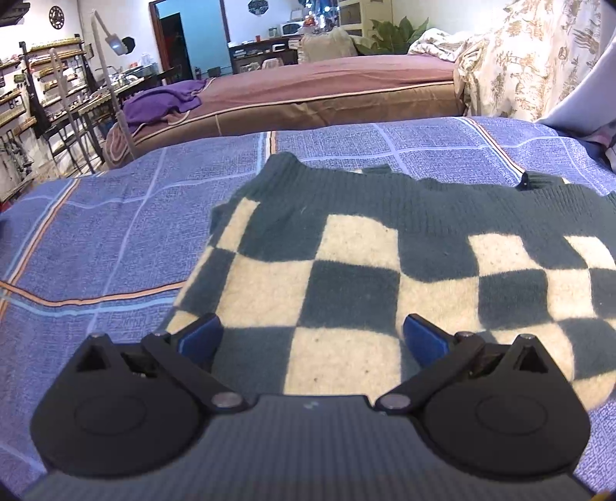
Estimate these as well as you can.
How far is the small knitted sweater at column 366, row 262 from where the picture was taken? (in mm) The depth is 179 mm.
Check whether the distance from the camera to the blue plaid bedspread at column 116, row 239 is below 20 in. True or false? true
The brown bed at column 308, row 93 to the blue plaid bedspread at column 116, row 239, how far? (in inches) Somewhere around 26.1 in.
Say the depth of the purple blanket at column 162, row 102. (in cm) I'd estimate 67.2 cm.
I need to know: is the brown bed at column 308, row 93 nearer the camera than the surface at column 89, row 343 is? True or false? false
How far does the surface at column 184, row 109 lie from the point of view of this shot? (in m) The camera is 0.691 m from the surface at column 184, row 109.
